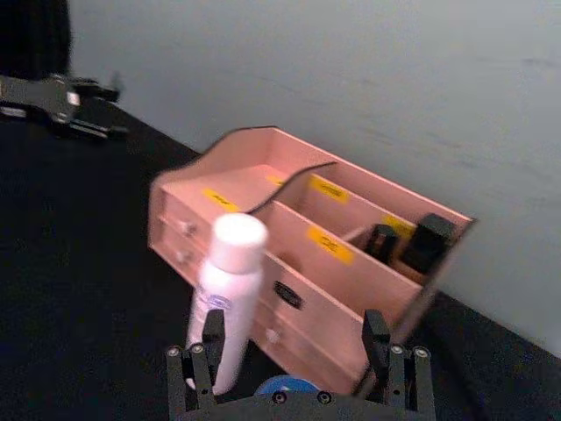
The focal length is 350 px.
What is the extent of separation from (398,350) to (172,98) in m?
0.699

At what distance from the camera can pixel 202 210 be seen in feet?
1.139

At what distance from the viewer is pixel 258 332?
324 mm

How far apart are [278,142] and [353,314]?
28.5 cm

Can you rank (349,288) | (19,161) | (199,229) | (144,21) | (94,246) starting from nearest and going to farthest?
(349,288) → (199,229) → (94,246) → (19,161) → (144,21)

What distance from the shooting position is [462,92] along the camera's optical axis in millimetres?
401

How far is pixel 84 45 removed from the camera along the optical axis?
858mm

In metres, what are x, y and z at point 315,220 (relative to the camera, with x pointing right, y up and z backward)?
(0.042, -0.011, -0.399)

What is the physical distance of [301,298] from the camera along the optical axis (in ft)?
0.917

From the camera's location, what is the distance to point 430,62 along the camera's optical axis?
0.413 m

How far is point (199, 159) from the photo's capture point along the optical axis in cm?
40.0

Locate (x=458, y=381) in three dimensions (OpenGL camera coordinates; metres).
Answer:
(0.175, -0.165, -0.331)

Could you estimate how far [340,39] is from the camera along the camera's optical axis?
471 mm

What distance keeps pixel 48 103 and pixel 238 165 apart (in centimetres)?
22.3

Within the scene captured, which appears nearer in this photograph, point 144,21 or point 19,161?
point 19,161

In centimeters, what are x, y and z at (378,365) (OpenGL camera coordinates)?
(4.0, -6.2, -13.8)

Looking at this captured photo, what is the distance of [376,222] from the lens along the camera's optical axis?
13.76 inches

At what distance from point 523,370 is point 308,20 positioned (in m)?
0.509

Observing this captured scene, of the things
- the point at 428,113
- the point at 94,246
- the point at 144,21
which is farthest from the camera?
the point at 144,21

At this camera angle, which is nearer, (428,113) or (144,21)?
(428,113)

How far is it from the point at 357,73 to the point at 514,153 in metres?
0.218

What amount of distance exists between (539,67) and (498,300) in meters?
0.278

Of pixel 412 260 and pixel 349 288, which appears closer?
pixel 412 260
